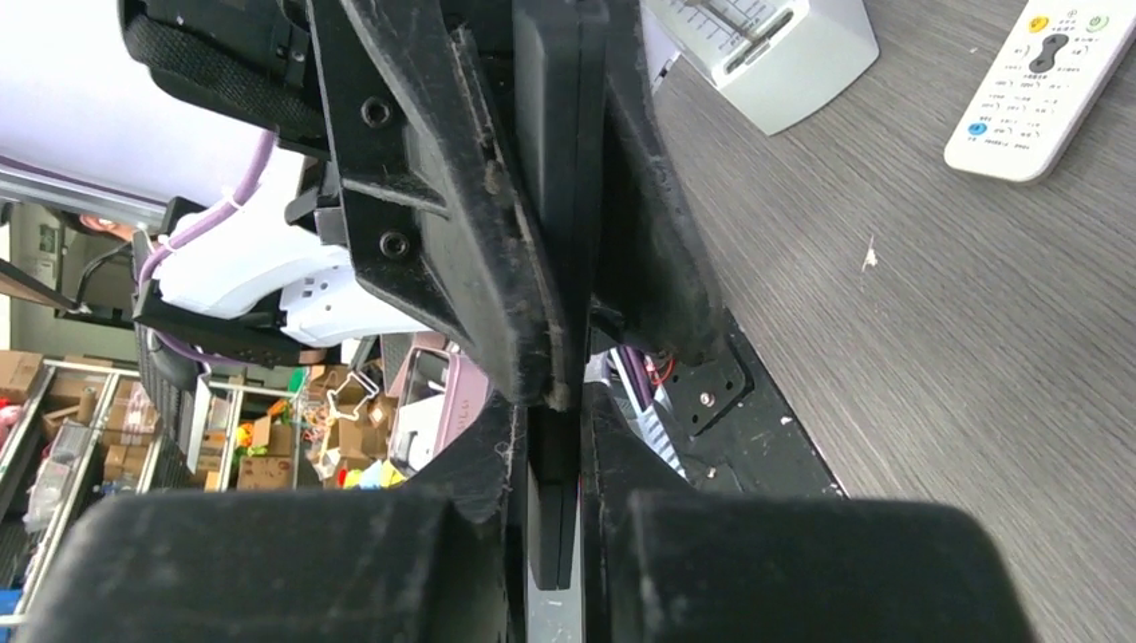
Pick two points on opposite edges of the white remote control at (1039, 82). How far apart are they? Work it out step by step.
True size ≈ 5.1 cm
Opposite edges: (997, 57), (1089, 111)
Size in pixels = √((1089 - 997)² + (111 - 57)²) = 107 px
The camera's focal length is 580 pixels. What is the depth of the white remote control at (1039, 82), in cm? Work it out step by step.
Depth = focal length × true size / size in pixels = 580 × 5.1 / 107 = 27.6 cm
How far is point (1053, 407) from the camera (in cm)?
26.3
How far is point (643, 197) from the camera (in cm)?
11.2
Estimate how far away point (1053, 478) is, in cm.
25.8
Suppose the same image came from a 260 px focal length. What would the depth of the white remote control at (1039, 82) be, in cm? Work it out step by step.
Depth = focal length × true size / size in pixels = 260 × 5.1 / 107 = 12.4 cm
